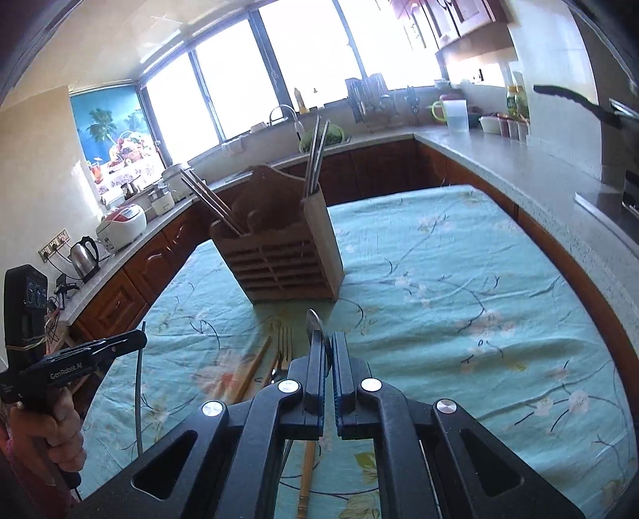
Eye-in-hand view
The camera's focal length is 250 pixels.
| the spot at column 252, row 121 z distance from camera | 174.1 centimetres. |
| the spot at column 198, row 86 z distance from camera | 150.8 centimetres. |
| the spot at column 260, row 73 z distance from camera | 146.7 centimetres. |
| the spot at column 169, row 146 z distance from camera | 186.1 centimetres. |
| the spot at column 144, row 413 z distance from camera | 24.0 centimetres. |
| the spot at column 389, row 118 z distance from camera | 134.4 centimetres. |
